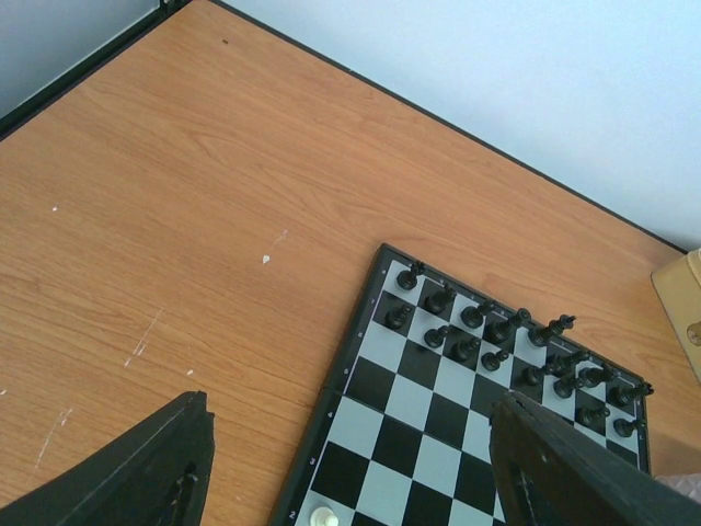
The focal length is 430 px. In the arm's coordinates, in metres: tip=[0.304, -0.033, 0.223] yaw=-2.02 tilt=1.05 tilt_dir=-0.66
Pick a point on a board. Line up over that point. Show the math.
Board: at (392, 454)
Spot straight below the gripper: (237, 497)
Offset right in the image ≈ 0.097 m
Offset up in the image ≈ 0.029 m
Image right, in the arm's axes = (cos(yaw), sin(yaw)) = (cos(-2.02), sin(-2.02)) = (-0.434, -0.901)
Image up, in the arm's axes = (-sin(yaw), cos(yaw)) = (0.901, -0.434)
Move = offset right × image right + offset up × image up = 0.097 × (-0.434, -0.901) + 0.029 × (0.901, -0.434) = (-0.016, -0.100) m
Goal = tip + move = (0.304, -0.033) + (-0.016, -0.100) = (0.288, -0.133) m
Length of the move = √((-0.016)² + (-0.100)²) = 0.101 m
Lined up already (within 0.02 m)? 0.101 ≥ 0.02, so no
